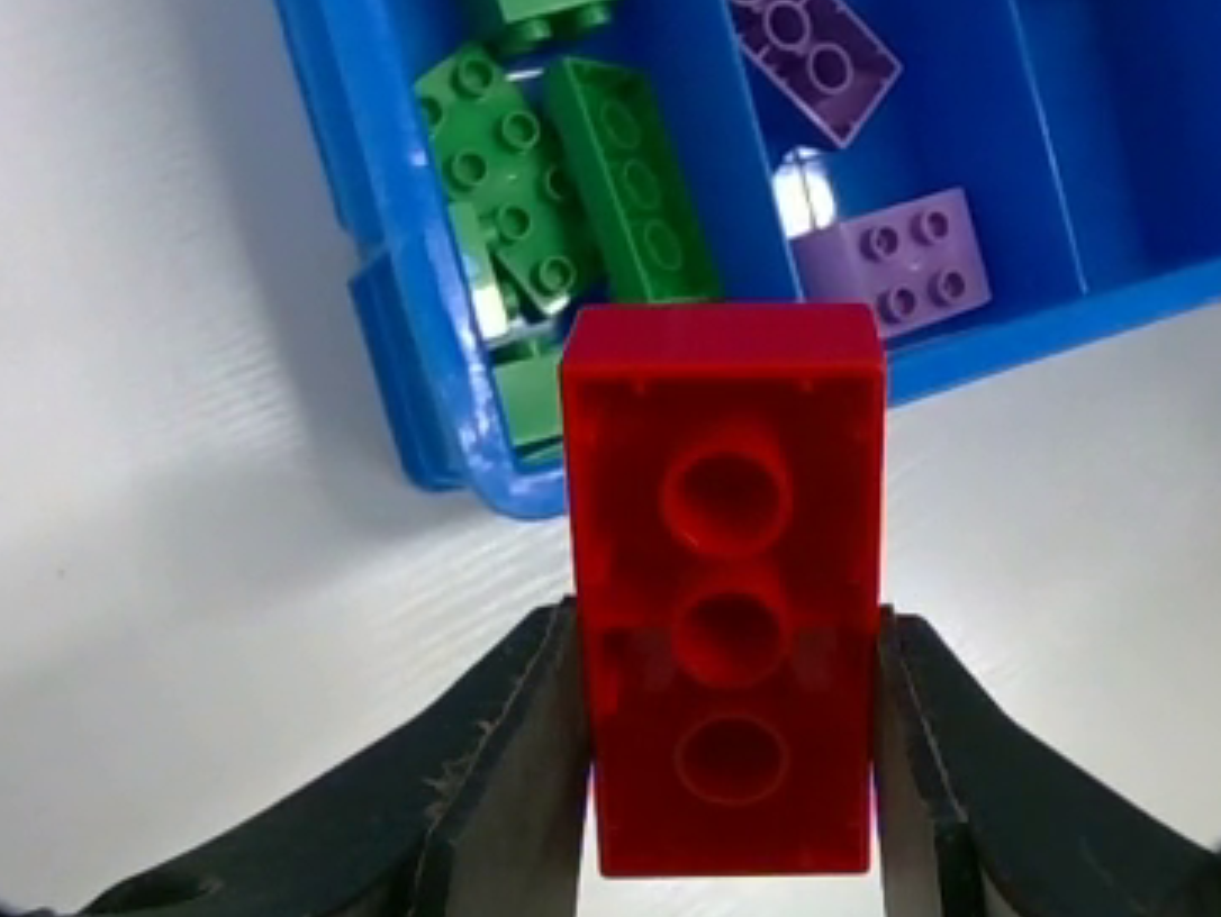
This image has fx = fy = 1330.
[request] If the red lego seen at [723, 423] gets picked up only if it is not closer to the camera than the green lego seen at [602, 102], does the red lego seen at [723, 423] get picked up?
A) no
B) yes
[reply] A
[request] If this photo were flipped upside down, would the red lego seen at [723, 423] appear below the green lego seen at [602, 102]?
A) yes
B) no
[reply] B
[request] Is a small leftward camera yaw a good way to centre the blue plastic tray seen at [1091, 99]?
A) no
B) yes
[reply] A
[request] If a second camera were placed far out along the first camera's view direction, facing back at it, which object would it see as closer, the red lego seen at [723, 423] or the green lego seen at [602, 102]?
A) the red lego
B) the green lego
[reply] B
